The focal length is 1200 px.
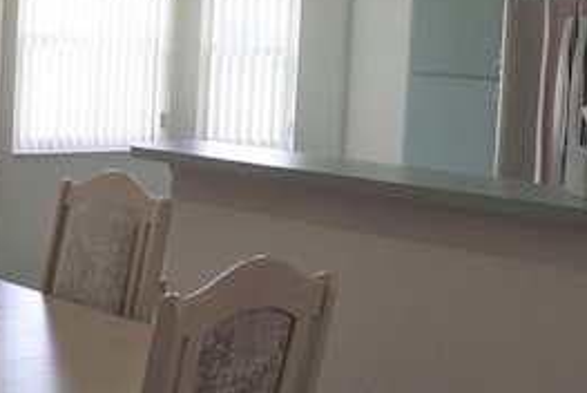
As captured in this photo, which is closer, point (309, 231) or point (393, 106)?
point (309, 231)

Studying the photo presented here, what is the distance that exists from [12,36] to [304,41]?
1.83 meters

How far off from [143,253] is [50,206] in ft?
11.3

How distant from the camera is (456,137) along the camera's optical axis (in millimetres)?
6113

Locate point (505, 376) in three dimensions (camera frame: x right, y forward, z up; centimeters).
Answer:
(52, 315, -45)

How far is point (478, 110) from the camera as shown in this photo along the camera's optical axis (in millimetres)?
6022

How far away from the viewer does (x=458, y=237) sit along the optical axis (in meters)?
3.18

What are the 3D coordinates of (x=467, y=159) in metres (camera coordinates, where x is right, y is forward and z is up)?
(0.85, 6.07, 0.19)

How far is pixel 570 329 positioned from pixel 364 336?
1.89ft

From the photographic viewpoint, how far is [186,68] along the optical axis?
277 inches

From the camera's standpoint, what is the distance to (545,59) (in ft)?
17.9

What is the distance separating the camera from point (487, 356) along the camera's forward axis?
10.4ft

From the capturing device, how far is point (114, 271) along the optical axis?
2.97m

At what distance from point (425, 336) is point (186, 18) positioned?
13.4 feet

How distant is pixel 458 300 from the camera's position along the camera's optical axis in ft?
10.5

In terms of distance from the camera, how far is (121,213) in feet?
9.81

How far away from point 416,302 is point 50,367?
1.27 m

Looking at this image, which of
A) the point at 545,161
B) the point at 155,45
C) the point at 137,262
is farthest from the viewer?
the point at 155,45

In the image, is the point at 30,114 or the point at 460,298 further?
the point at 30,114

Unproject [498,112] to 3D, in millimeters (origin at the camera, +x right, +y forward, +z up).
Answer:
(939, 5706, 392)

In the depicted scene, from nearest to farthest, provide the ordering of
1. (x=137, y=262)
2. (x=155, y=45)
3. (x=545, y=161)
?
(x=137, y=262), (x=545, y=161), (x=155, y=45)

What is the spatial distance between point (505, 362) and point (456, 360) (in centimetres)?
14
